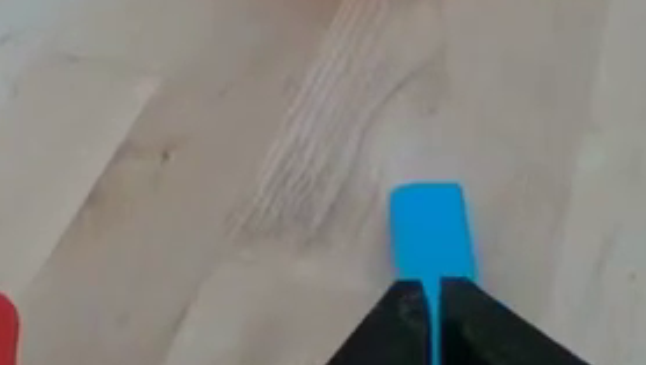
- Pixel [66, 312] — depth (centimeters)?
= 21.1
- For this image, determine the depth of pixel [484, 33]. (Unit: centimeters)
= 26.1
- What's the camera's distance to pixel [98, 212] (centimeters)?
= 23.0
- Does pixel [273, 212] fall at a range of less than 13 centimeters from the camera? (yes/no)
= No
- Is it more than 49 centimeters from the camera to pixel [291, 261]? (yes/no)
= No
